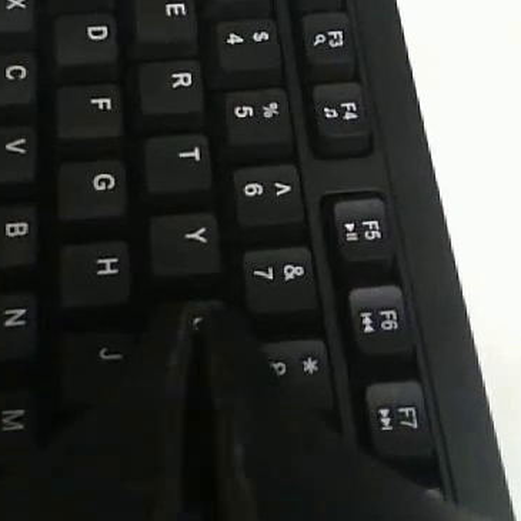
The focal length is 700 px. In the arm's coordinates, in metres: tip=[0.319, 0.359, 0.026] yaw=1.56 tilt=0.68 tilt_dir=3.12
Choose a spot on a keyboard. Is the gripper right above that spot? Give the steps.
Keyboard: at (94, 104)
Spot straight below the gripper: (191, 401)
Error right in the image: about -0.023 m
Error up in the image: about 0.064 m
Image right, in the arm's axes = (cos(yaw), sin(yaw)) = (cos(1.56), sin(1.56)) = (0.011, 1.000)
Image up, in the arm's axes = (-sin(yaw), cos(yaw)) = (-1.000, 0.011)
Move = error right * image right + error up * image up = -0.023 * (0.011, 1.000) + 0.064 * (-1.000, 0.011) = (-0.064, -0.022) m
Goal = tip + move = (0.319, 0.359) + (-0.064, -0.022) = (0.255, 0.337) m
Distance to move = sqrt((-0.064)^2 + (-0.022)^2) = 0.068 m
Lined up (within 0.02 m)? 0.068 >= 0.02, so no
